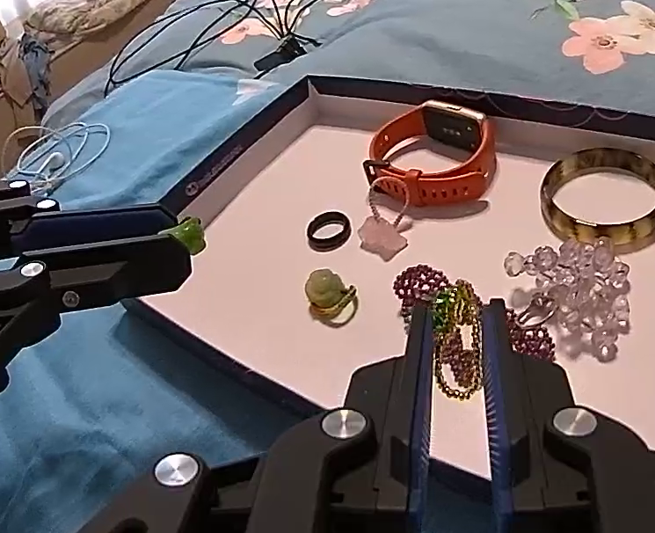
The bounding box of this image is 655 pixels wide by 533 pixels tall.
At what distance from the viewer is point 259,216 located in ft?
0.99

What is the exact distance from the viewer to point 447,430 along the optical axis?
183 mm

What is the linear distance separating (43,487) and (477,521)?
192 mm

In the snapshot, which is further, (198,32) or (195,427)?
(198,32)

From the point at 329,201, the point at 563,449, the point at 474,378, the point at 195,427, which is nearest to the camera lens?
the point at 563,449

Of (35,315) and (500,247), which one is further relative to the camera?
(500,247)

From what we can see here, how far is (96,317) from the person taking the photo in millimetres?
284

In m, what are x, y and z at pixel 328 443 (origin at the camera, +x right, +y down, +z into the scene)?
(-0.001, 0.027, 0.081)

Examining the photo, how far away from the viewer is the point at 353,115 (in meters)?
0.33

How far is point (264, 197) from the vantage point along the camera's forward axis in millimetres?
313

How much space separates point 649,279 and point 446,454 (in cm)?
10.8

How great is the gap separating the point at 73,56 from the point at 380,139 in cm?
207.4

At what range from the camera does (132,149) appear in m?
0.41

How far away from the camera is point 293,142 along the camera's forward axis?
344 mm

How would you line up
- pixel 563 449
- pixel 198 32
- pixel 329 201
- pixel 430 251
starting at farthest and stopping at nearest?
pixel 198 32, pixel 329 201, pixel 430 251, pixel 563 449

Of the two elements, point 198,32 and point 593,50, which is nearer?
point 593,50

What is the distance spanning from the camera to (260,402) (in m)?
0.22

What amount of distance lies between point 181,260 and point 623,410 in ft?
0.50

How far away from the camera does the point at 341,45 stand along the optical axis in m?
0.57

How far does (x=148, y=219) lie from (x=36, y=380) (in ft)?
0.50

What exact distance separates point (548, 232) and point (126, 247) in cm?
17.4

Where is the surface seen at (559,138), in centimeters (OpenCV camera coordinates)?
(11.7, -6.4, 25.1)

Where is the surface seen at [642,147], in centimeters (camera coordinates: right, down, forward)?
(15.1, -5.6, 22.4)
